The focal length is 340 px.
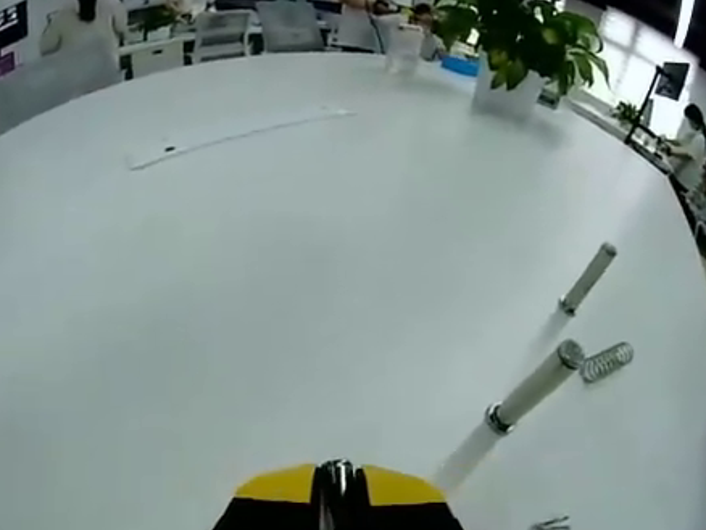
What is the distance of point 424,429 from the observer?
132 mm

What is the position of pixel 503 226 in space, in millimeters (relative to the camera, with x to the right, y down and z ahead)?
(128, -36, 270)

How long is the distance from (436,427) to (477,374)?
39 mm

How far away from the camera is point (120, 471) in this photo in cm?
9.5

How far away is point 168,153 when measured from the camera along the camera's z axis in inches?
11.53

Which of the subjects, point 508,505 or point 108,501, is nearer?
point 108,501

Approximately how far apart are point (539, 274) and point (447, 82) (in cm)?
80.4

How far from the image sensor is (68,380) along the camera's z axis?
0.383 ft

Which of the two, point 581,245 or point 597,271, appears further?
point 581,245

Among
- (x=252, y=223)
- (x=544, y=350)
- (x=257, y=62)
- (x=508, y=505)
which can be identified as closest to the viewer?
(x=508, y=505)

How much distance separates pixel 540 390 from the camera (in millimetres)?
111

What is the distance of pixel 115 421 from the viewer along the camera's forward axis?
0.360 feet

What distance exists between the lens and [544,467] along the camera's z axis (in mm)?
121

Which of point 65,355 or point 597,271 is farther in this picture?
point 597,271

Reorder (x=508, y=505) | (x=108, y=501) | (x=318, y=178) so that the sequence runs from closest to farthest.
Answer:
(x=108, y=501), (x=508, y=505), (x=318, y=178)

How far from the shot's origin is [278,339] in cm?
15.7

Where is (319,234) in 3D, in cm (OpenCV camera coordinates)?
(-2.1, -2.0, 22.1)

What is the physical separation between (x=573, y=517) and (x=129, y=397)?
214mm

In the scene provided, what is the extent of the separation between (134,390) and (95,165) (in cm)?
28.5

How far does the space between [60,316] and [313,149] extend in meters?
0.264

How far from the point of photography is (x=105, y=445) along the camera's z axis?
3.96 inches

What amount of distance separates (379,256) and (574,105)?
347.8 cm

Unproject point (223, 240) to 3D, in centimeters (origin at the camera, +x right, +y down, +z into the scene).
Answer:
(-8.1, -1.7, 20.5)
